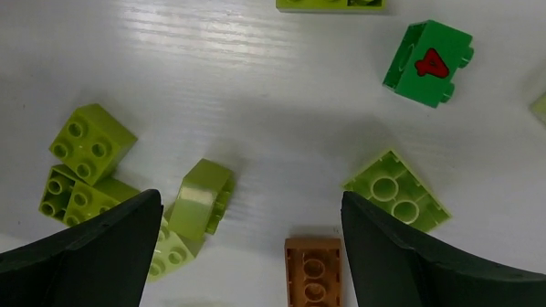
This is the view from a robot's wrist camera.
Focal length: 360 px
The arm's lateral step to align the jaws with the orange-brown brick @ (313, 288) is 0.035 meters to the right.
